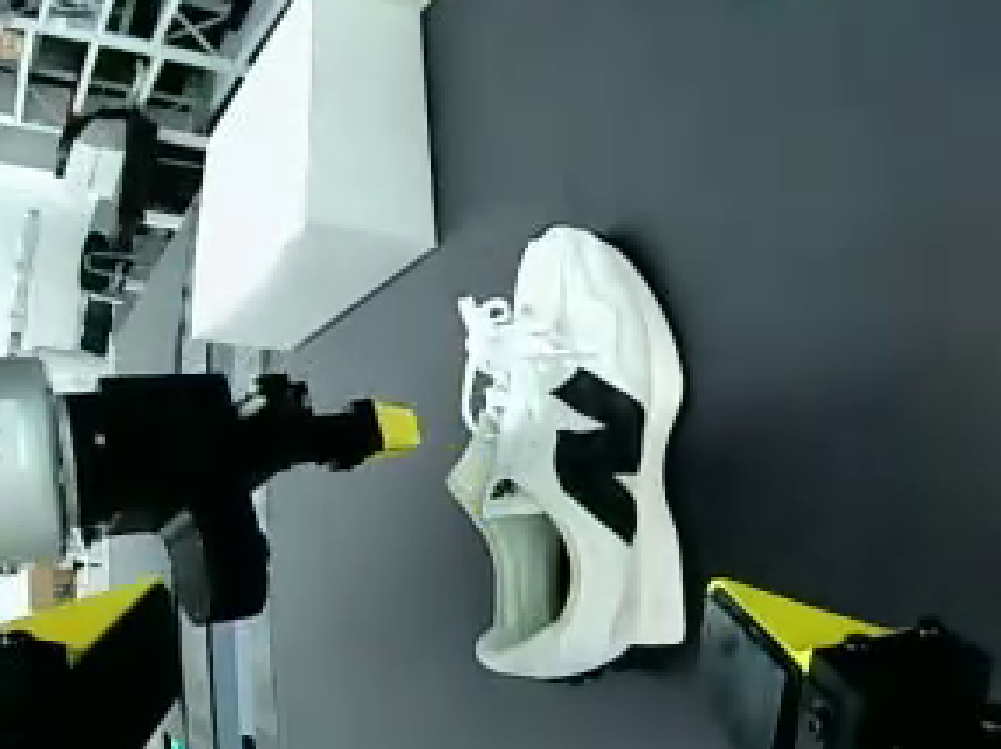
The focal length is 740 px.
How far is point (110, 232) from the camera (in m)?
3.605
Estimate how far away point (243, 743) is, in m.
1.165
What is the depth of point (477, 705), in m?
0.566
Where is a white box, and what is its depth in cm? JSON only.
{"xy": [313, 180], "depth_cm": 64.8}
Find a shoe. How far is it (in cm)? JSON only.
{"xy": [572, 400], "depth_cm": 42.6}
